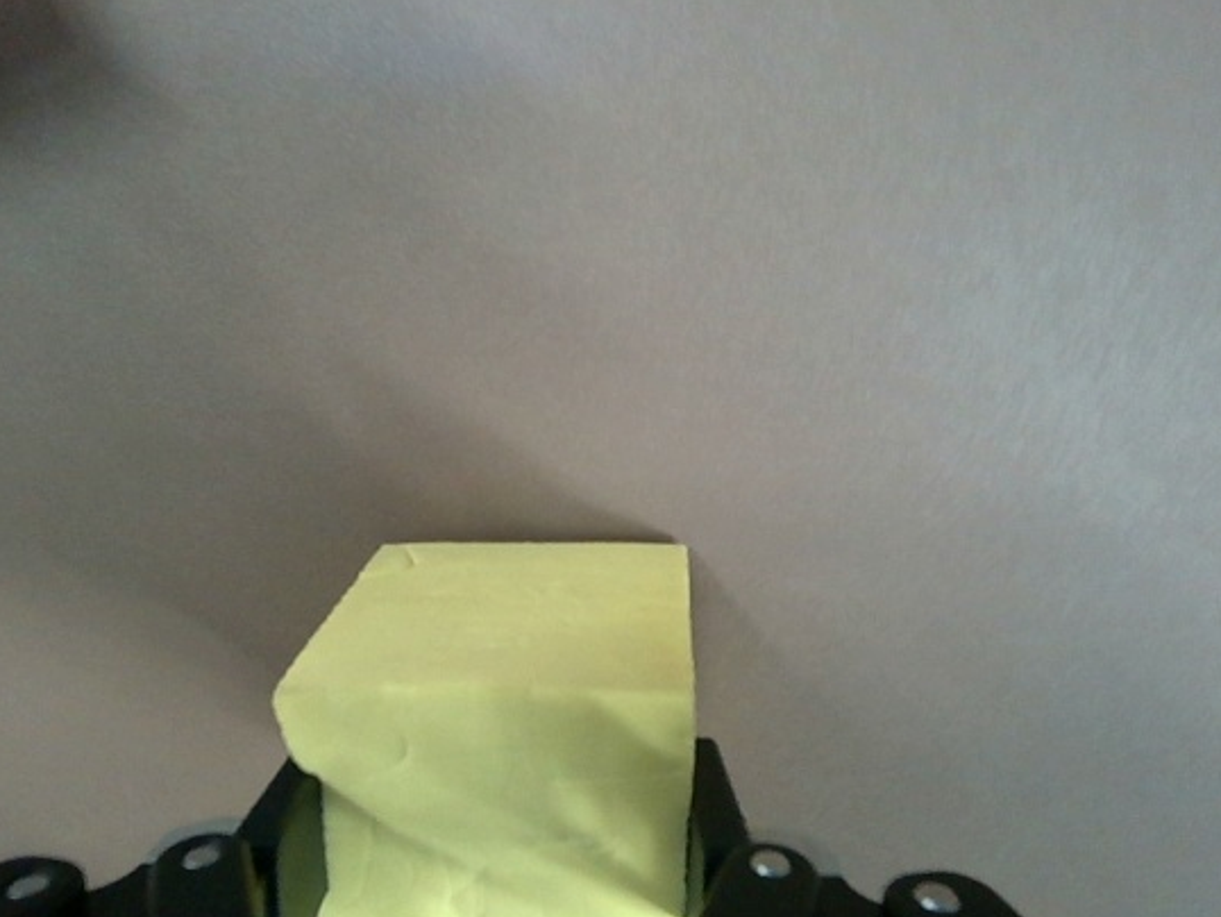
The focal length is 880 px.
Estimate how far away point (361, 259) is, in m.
0.17
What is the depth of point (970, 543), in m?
0.17
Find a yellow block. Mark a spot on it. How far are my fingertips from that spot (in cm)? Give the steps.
Where the fingertips would meet: pixel (510, 805), depth ≈ 16.4 cm
Yellow block: pixel (484, 707), depth ≈ 12.7 cm
Ahead = object depth - fingertip depth = 12.7 - 16.4 = -3.7 cm
Right of the fingertips ≈ -0.1 cm
Down from the fingertips ≈ -2.9 cm
Straight-line distance = √(ahead² + right² + down²) = √((-3.7)² + (-0.1)² + (-2.9)²) = 4.7 cm
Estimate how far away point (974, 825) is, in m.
0.19
